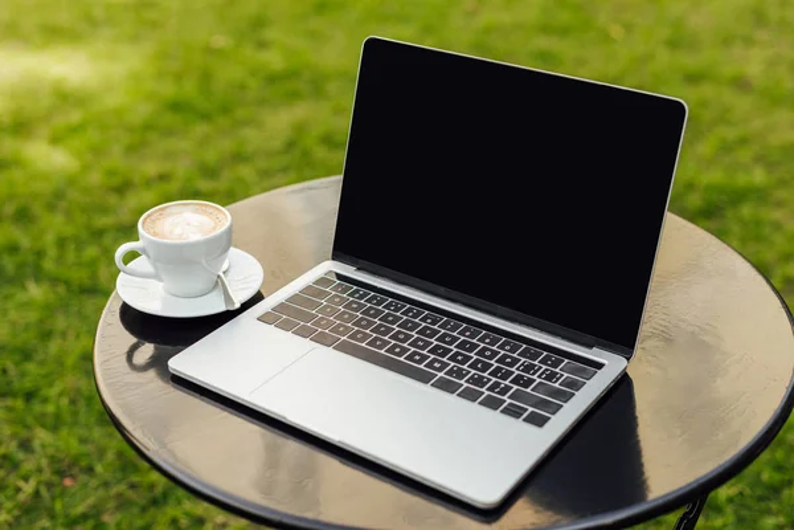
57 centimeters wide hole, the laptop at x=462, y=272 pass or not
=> Yes
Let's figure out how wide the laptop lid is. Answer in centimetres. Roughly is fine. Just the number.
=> 28
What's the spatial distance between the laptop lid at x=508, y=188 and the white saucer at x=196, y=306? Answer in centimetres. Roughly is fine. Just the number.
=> 29
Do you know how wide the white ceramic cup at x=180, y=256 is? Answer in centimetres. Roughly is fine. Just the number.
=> 10
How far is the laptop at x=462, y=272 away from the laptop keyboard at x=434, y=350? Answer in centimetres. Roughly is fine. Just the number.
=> 9
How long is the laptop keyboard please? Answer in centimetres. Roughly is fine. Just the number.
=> 26
